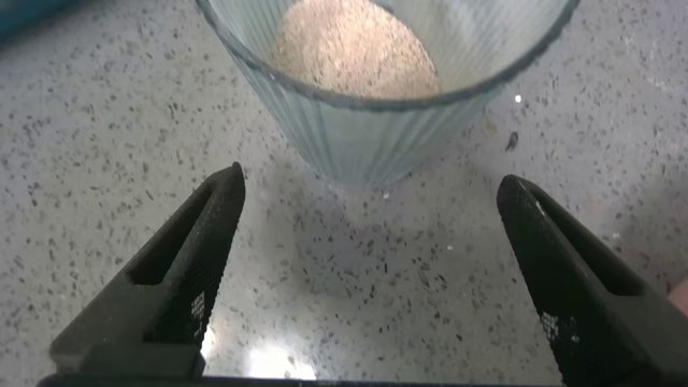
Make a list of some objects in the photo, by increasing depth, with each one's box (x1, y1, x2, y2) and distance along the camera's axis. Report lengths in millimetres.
ribbed glass cup: [197, 0, 578, 186]; 121 mm
brown powder: [271, 0, 440, 99]; 143 mm

